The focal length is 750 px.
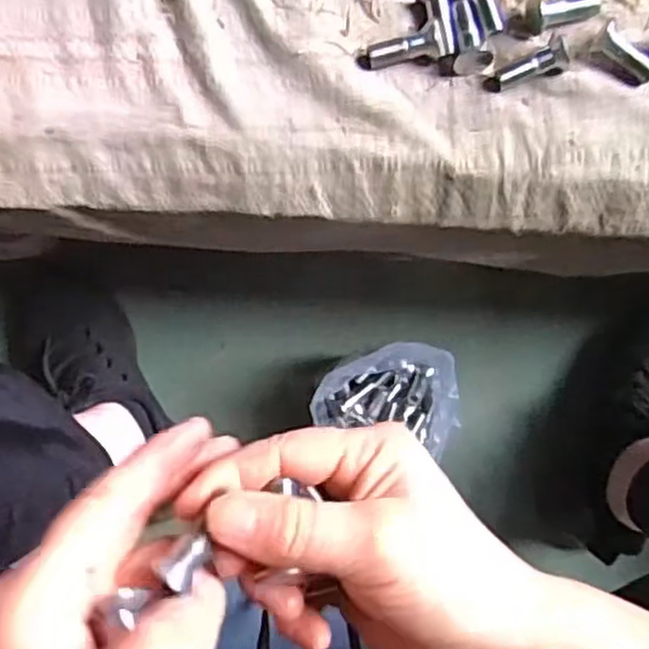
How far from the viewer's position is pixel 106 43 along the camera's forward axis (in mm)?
393

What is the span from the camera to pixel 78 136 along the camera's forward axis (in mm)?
386

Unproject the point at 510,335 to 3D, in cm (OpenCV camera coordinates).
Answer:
(16.9, 1.0, 67.7)

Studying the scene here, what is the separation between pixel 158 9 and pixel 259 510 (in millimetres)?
283

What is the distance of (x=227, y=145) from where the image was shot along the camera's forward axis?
0.383 meters

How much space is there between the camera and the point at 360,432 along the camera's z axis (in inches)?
10.29

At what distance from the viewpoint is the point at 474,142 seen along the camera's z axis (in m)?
0.383

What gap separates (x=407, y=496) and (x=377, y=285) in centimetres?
47.6

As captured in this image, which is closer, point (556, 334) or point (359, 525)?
point (359, 525)

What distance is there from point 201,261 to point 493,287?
26.7cm

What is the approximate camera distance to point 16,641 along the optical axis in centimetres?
20.2

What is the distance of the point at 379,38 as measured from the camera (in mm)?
389

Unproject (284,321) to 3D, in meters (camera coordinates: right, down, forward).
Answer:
(-0.038, -0.002, 0.710)

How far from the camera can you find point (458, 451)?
0.697m

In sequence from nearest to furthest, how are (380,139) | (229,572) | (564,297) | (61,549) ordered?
(61,549) < (229,572) < (380,139) < (564,297)

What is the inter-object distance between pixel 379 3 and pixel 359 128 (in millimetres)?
68

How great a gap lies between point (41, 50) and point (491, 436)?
0.489 m

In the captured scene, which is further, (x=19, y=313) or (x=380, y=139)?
(x=19, y=313)

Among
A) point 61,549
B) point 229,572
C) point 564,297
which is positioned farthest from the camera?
point 564,297

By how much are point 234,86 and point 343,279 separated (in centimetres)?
34.0

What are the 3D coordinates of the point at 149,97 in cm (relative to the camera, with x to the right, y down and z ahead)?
(-9.0, -11.7, 39.0)

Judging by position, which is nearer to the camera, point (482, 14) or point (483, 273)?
point (482, 14)

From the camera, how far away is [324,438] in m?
0.259
